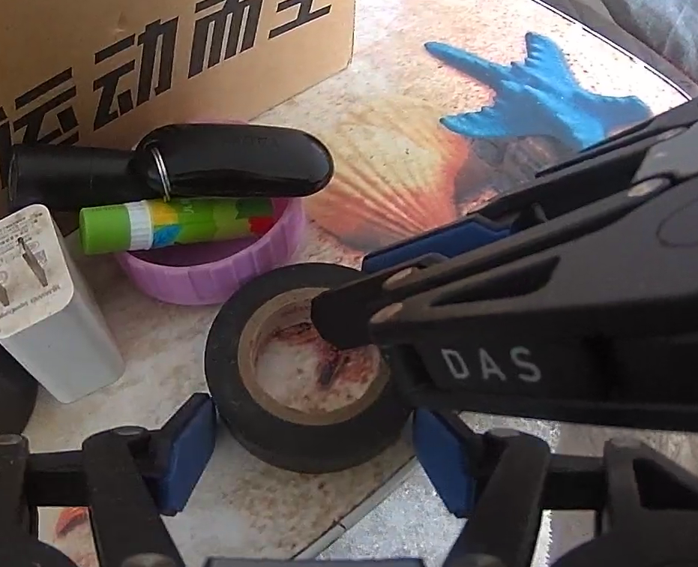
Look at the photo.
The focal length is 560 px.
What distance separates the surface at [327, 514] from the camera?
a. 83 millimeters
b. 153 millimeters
b. 153 millimeters
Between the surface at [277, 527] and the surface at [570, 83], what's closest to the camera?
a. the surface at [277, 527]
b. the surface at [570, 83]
a. the surface at [277, 527]
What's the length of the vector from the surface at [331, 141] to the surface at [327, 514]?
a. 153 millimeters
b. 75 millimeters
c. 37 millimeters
a. 153 millimeters
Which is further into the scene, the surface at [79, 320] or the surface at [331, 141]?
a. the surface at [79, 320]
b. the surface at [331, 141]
b. the surface at [331, 141]
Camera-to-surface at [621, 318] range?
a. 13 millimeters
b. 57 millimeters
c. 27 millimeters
b. 57 millimeters
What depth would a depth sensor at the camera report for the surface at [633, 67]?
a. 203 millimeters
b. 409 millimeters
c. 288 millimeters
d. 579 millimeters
c. 288 millimeters
